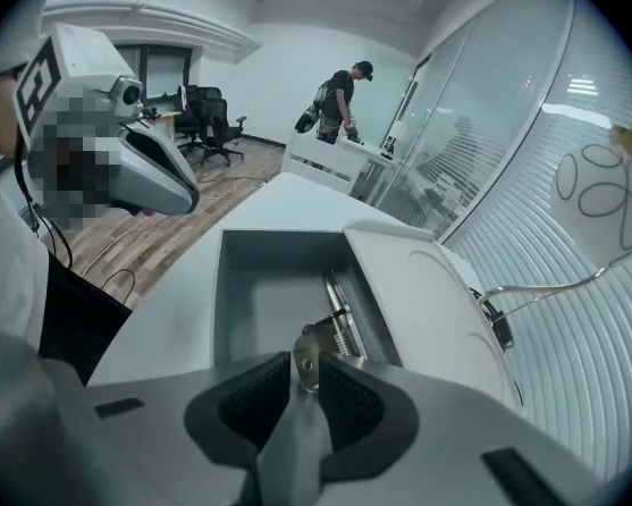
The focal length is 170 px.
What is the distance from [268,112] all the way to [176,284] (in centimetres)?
398.9

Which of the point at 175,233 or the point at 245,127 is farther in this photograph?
the point at 245,127

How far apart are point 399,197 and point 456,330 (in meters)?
1.41

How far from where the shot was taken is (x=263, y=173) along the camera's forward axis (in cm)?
217.3

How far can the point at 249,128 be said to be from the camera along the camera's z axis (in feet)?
10.08

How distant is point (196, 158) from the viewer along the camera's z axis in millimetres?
2026

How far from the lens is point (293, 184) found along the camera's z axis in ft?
1.19

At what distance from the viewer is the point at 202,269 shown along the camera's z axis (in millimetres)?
160

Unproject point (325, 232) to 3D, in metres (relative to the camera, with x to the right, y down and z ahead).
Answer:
(0.008, -0.019, 0.158)

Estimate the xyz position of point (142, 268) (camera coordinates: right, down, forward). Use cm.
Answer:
(-115.1, 8.3, 82.0)

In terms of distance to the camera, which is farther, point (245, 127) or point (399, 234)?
point (245, 127)

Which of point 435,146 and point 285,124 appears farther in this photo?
point 285,124

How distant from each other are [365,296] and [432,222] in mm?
829

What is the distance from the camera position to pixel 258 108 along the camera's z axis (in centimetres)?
279.8

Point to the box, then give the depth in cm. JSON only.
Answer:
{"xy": [260, 295], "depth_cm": 15.3}

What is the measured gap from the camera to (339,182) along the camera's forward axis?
2.659ft

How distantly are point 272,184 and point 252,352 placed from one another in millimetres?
313

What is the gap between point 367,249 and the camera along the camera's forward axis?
148 millimetres

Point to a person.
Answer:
(338,104)
